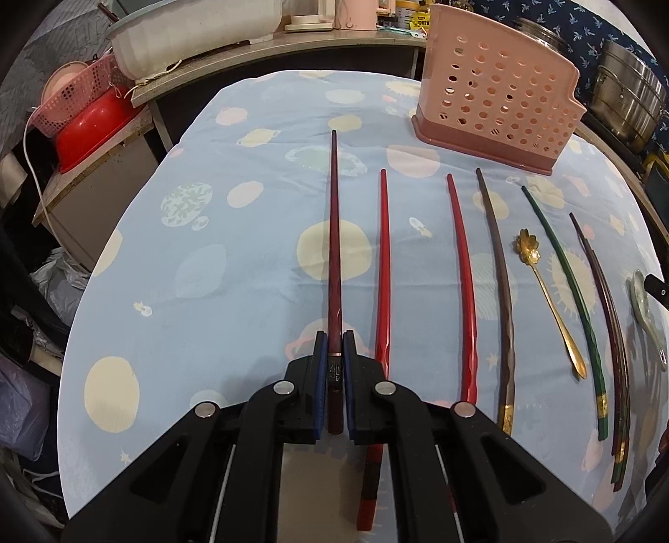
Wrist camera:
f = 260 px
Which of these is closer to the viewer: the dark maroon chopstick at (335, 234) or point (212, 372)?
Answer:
point (212, 372)
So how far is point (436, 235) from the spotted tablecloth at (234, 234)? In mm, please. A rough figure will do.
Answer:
approx. 137 mm
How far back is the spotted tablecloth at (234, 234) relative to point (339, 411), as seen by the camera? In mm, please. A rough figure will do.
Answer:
approx. 61 mm
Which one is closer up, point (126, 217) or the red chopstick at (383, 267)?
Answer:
the red chopstick at (383, 267)
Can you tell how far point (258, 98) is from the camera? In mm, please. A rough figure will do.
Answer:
approx. 276 mm
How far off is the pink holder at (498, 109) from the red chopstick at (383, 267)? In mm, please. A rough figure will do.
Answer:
approx. 196 mm
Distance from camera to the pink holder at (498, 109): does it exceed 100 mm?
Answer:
yes
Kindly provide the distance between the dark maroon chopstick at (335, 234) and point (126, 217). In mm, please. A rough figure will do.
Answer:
approx. 197 mm
